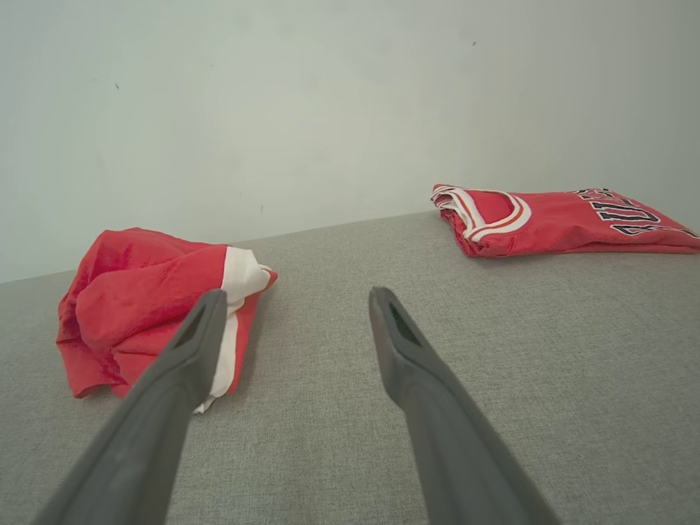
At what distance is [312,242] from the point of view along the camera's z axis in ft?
1.46

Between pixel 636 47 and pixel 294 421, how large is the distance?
2.480 ft

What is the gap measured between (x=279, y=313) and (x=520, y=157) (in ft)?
1.80

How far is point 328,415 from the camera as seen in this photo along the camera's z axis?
8.34 inches

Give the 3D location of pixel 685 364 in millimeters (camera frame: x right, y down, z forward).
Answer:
(202, 61, 221)

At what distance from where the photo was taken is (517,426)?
197 millimetres

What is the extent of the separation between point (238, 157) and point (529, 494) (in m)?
0.65

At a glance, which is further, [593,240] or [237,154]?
[237,154]

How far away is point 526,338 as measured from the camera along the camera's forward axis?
25.2 centimetres

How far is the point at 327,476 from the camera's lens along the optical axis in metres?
0.18

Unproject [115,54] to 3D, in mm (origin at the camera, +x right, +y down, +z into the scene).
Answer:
(-373, -335, 543)

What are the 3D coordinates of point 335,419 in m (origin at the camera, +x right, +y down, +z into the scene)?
(-0.008, 0.095, 0.209)

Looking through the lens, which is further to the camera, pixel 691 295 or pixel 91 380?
pixel 691 295

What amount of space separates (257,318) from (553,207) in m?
0.31

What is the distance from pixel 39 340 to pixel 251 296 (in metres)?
0.23

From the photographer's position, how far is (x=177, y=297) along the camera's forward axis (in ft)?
0.73

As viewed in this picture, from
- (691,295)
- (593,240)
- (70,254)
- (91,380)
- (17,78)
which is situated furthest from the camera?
(70,254)

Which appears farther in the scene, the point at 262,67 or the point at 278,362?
the point at 262,67

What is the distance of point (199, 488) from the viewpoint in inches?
7.05

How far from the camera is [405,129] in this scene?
24.53 inches

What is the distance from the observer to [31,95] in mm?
552

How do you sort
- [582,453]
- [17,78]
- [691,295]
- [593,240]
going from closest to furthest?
[582,453] → [691,295] → [593,240] → [17,78]

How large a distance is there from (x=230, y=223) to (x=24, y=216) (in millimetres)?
416
